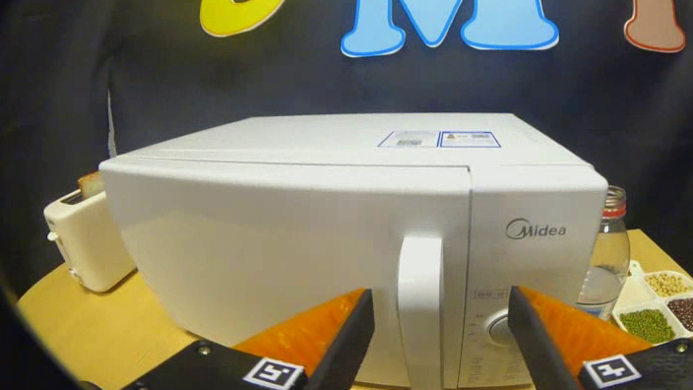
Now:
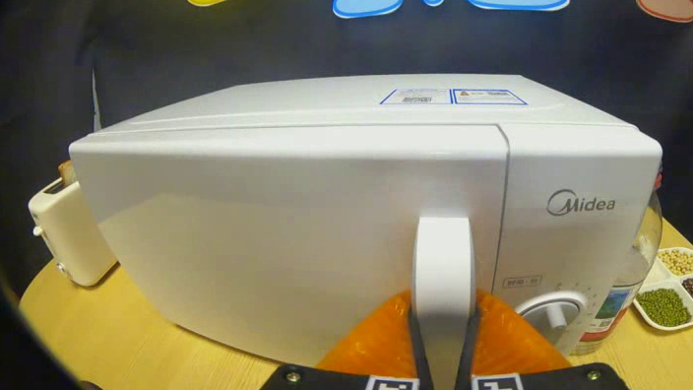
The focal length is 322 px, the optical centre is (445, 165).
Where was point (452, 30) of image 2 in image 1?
[450, 68]
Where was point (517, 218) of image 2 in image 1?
[482, 241]
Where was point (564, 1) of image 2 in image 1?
[553, 40]
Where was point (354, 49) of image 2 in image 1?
[361, 86]
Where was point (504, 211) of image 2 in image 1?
[470, 235]
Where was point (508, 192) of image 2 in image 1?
[472, 221]
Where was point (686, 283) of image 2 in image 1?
[671, 303]
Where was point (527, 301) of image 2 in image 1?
[497, 312]
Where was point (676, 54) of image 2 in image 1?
[666, 83]
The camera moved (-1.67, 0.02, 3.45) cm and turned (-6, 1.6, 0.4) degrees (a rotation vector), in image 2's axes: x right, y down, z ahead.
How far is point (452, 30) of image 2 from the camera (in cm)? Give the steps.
Match in image 1: (450, 68)
Lens distortion: too large to triangulate
Depth: about 42.7 cm
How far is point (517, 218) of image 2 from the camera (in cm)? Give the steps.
Match in image 1: (482, 241)
Lens distortion: too large to triangulate
Depth: about 12.0 cm
